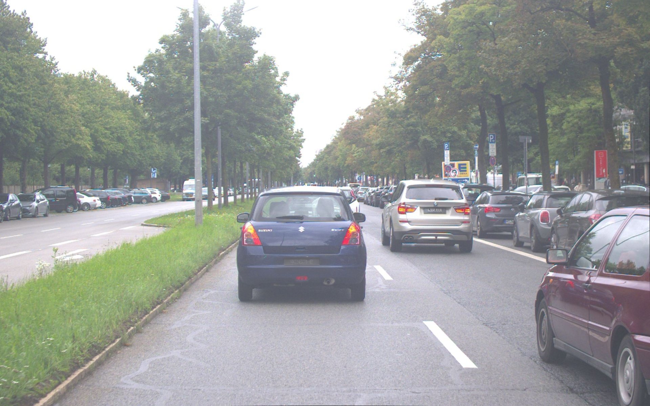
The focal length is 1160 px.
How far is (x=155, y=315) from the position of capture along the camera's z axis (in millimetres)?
12469

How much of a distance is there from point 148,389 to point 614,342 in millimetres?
3365

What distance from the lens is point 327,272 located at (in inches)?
551

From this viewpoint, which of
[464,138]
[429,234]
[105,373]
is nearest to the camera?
[105,373]

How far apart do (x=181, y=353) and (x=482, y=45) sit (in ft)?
94.6

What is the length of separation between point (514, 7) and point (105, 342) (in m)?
28.6

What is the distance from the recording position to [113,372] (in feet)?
31.1

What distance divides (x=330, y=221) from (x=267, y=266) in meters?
0.95

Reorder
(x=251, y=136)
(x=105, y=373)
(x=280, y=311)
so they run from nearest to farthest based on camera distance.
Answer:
(x=105, y=373)
(x=280, y=311)
(x=251, y=136)

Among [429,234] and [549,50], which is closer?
[429,234]

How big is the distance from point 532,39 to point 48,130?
43.8 m

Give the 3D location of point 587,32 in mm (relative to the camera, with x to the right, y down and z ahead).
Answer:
(6770, -4216, 29652)

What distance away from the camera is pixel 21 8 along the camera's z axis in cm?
7076

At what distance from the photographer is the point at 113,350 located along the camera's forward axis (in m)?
9.88

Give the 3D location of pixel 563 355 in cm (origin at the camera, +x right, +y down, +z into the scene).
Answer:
(198, 128, 955)

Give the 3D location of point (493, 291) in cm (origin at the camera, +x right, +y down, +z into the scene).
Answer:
(244, 132, 1664)

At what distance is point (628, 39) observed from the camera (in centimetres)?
2895

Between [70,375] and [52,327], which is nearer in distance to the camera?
[70,375]

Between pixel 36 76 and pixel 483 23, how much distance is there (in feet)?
110

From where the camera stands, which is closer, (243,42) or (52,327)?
(52,327)

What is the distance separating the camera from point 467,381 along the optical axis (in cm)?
912

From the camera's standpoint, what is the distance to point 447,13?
45585mm

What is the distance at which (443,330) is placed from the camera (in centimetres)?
1213
